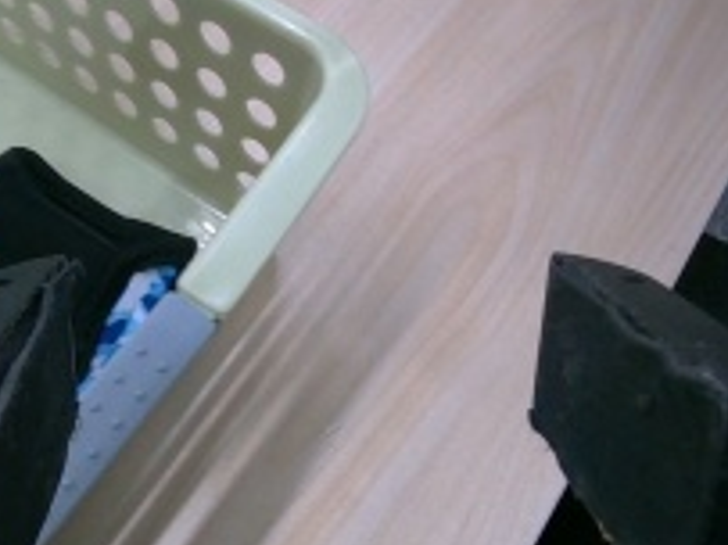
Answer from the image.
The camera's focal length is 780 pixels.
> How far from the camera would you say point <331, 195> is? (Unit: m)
0.246
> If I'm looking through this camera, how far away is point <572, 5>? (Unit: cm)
30.0
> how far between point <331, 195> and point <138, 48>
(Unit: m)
0.077
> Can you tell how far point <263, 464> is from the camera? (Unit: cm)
20.6
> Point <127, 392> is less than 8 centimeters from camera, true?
No.
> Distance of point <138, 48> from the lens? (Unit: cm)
19.6
